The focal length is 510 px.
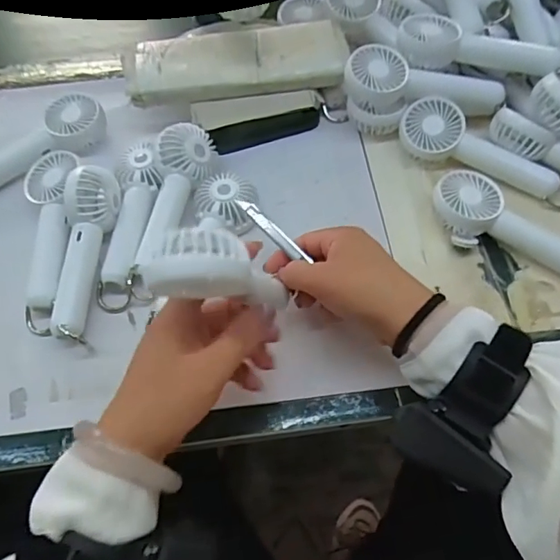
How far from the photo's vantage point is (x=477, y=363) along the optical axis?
0.293 m

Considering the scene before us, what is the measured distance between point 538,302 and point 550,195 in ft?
0.346

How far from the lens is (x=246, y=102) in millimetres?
490

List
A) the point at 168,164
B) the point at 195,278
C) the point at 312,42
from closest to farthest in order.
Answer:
the point at 195,278 → the point at 168,164 → the point at 312,42

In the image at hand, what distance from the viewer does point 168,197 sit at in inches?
17.34

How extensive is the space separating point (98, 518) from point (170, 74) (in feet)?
1.261

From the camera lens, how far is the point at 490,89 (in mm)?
470

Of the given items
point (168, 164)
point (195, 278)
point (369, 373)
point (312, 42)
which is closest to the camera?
point (195, 278)

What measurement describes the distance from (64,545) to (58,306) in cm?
18.8

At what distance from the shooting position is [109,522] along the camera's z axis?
0.887 ft

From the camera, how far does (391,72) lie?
1.531 feet

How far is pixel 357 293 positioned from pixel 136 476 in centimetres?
17.6

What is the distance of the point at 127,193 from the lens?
45.1 centimetres

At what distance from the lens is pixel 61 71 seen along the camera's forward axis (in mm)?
571

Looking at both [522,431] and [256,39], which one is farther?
[256,39]

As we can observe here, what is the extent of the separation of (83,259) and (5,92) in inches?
10.96

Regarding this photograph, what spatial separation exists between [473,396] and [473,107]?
306 millimetres

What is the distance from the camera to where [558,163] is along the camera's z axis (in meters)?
0.459

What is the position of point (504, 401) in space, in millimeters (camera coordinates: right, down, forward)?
(127, 69, 286)

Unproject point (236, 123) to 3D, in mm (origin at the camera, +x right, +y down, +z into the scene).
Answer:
(-42, -152, 492)

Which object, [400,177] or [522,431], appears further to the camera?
[400,177]

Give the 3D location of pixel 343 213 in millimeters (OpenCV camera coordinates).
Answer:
(58, -60, 461)

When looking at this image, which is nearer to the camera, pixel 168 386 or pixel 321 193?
pixel 168 386
